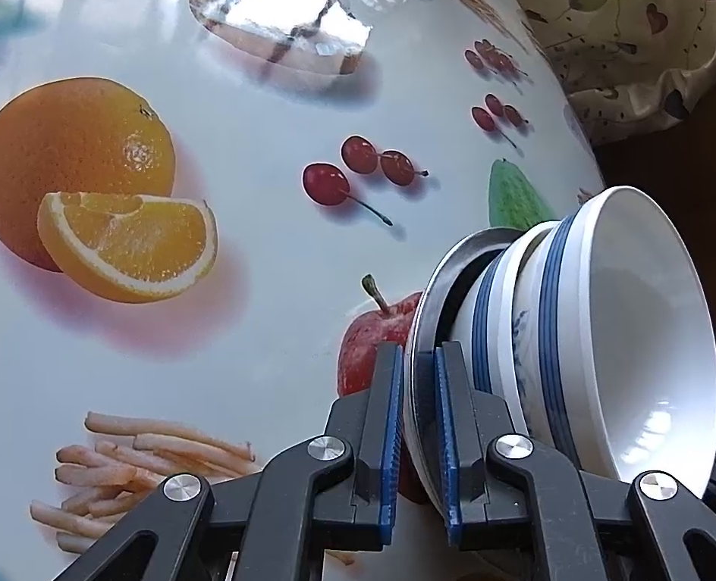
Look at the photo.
Distance from camera: which is greater, the point at [626, 374] or the point at [293, 49]? Answer in a sentence.
The farther one is the point at [293, 49].
What is the depth value of the point at [419, 566]? A rough figure will do. Answer in a sentence.
Its depth is about 144 millimeters.
Let me know the depth of the point at [331, 182]. A rough figure will do. Tell me briefly.
Depth: 175 millimeters.
Checking: how far is the point at [273, 105] from my camera right now? A rough figure will do. Tell me briefly.
Depth: 167 millimeters.
Could you estimate how far the point at [370, 132] is from the camera? A rough figure will do. Tell me briefly.
Maybe 196 millimeters.
Estimate, in the real 3D scene, the distance from the point at [419, 566] to the point at [331, 182]. A rough figure will do. Tell me briefly.
Roughly 146 millimeters in a straight line.
